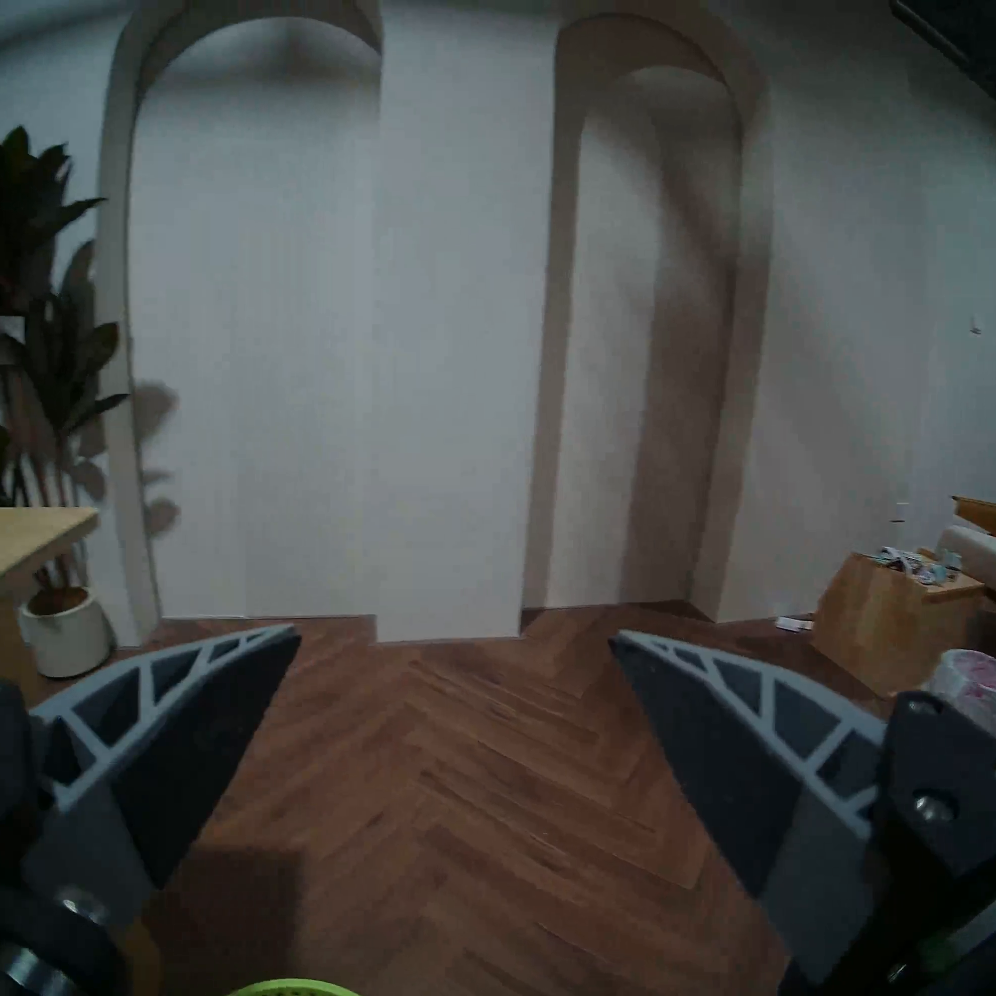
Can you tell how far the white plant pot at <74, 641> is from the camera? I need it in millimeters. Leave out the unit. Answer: 1285
